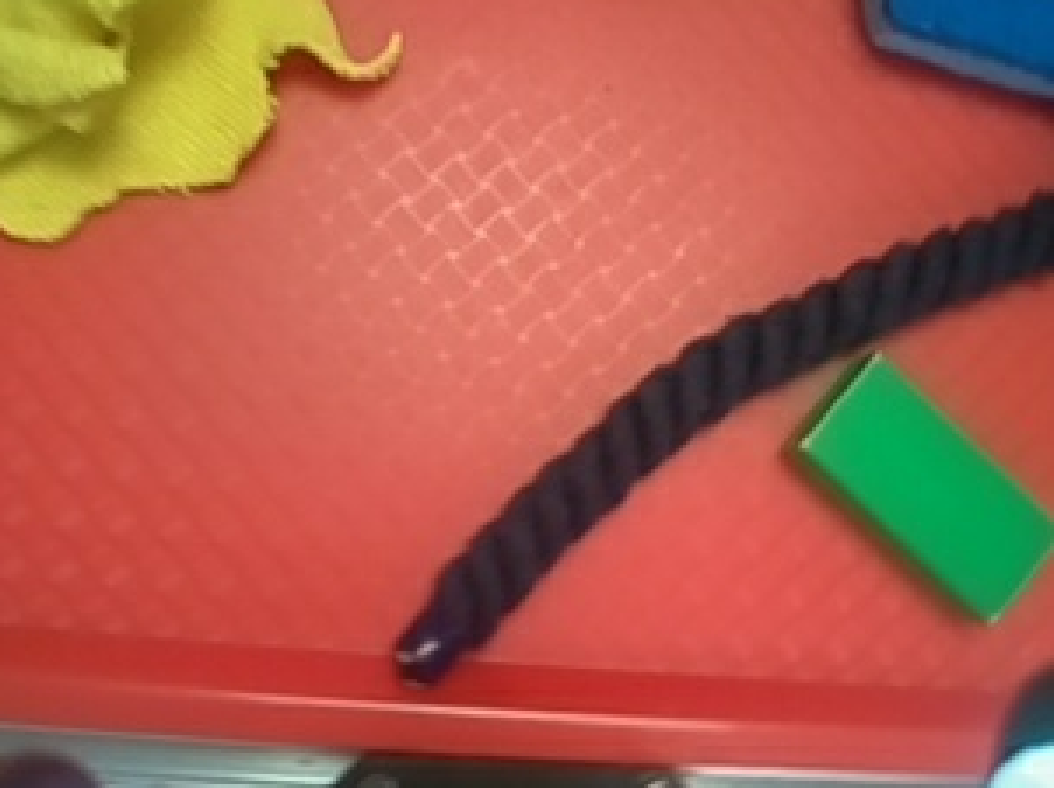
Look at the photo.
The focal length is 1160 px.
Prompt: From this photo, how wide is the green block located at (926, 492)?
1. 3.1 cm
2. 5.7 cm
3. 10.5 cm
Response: 1

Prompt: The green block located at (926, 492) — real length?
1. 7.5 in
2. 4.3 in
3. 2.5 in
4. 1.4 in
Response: 3

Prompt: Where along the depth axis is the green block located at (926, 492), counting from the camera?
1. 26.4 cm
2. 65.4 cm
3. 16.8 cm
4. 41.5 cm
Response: 1

